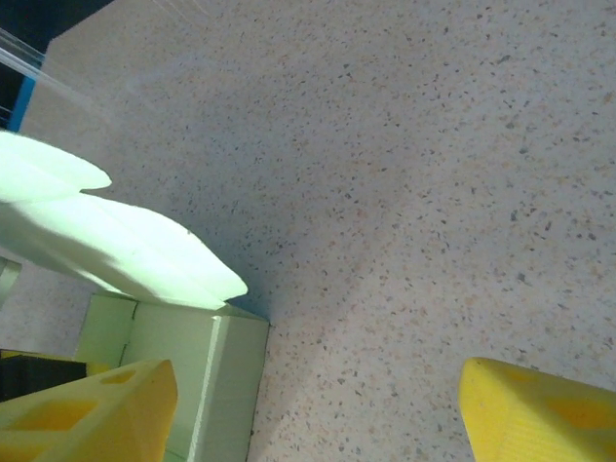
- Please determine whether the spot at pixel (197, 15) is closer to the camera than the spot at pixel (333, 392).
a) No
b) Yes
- a
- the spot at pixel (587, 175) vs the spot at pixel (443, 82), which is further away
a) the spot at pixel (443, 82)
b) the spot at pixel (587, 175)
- a
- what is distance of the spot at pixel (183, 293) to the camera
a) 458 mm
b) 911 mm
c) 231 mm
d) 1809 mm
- c
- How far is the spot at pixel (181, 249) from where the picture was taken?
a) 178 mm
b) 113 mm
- a
